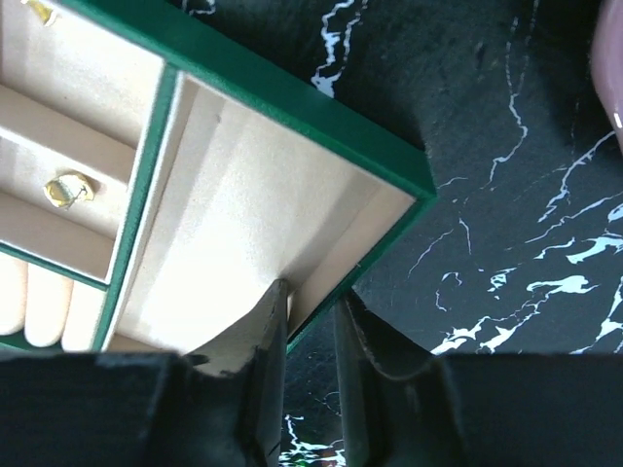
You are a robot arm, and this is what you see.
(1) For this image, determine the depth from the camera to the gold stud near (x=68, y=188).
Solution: roughly 12.1 cm
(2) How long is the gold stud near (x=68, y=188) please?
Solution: roughly 1.4 cm
